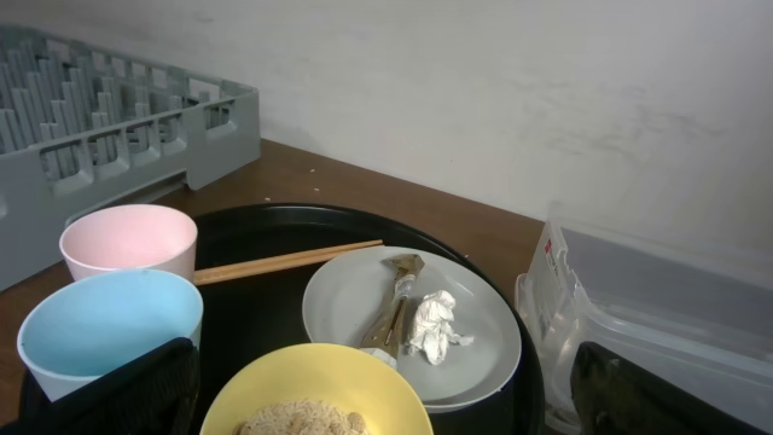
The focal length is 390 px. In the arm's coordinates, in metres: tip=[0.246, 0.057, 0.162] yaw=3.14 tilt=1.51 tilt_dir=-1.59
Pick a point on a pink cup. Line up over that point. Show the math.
Pink cup: pixel (138, 236)
Spot straight below the gripper: below the picture
Error right in the picture ≈ -0.162 m
Error up in the picture ≈ 0.174 m
Picture right, in the arm's axes = (cos(yaw), sin(yaw)) = (cos(3.14), sin(3.14)) = (-1.000, 0.002)
Picture up, in the arm's axes = (-sin(yaw), cos(yaw)) = (-0.002, -1.000)
Move = error right × picture right + error up × picture up = -0.162 × (-1.000, 0.002) + 0.174 × (-0.002, -1.000) = (0.162, -0.174) m
Target = tip + move = (0.246, 0.057) + (0.162, -0.174) = (0.408, -0.117) m
Length of the move = √(0.162² + (-0.174)²) = 0.238 m
Already lined up (within 0.02 m)? 0.238 ≥ 0.02, so no
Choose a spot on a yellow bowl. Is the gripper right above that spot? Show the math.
Yellow bowl: pixel (331, 373)
Spot straight below the gripper: below the picture
Error right in the picture ≈ -0.009 m
Error up in the picture ≈ 0.105 m
Picture right, in the arm's axes = (cos(yaw), sin(yaw)) = (cos(3.14), sin(3.14)) = (-1.000, 0.002)
Picture up, in the arm's axes = (-sin(yaw), cos(yaw)) = (-0.002, -1.000)
Move = error right × picture right + error up × picture up = -0.009 × (-1.000, 0.002) + 0.105 × (-0.002, -1.000) = (0.009, -0.105) m
Target = tip + move = (0.246, 0.057) + (0.009, -0.105) = (0.255, -0.048) m
Length of the move = √(0.009² + (-0.105)²) = 0.105 m
Lined up (within 0.02 m)? 0.105 ≥ 0.02, so no
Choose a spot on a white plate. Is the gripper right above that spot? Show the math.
White plate: pixel (350, 284)
Spot straight below the gripper: below the picture
Error right in the picture ≈ -0.002 m
Error up in the picture ≈ 0.231 m
Picture right, in the arm's axes = (cos(yaw), sin(yaw)) = (cos(3.14), sin(3.14)) = (-1.000, 0.002)
Picture up, in the arm's axes = (-sin(yaw), cos(yaw)) = (-0.002, -1.000)
Move = error right × picture right + error up × picture up = -0.002 × (-1.000, 0.002) + 0.231 × (-0.002, -1.000) = (0.002, -0.231) m
Target = tip + move = (0.246, 0.057) + (0.002, -0.231) = (0.248, -0.174) m
Length of the move = √(0.002² + (-0.231)²) = 0.231 m
Lined up (within 0.02 m)? 0.231 ≥ 0.02, so no
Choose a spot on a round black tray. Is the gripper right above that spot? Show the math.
Round black tray: pixel (254, 322)
Spot straight below the gripper: below the picture
Error right in the picture ≈ -0.076 m
Error up in the picture ≈ 0.173 m
Picture right, in the arm's axes = (cos(yaw), sin(yaw)) = (cos(3.14), sin(3.14)) = (-1.000, 0.002)
Picture up, in the arm's axes = (-sin(yaw), cos(yaw)) = (-0.002, -1.000)
Move = error right × picture right + error up × picture up = -0.076 × (-1.000, 0.002) + 0.173 × (-0.002, -1.000) = (0.076, -0.173) m
Target = tip + move = (0.246, 0.057) + (0.076, -0.173) = (0.322, -0.116) m
Length of the move = √(0.076² + (-0.173)²) = 0.189 m
Lined up (within 0.02 m)? 0.189 ≥ 0.02, so no
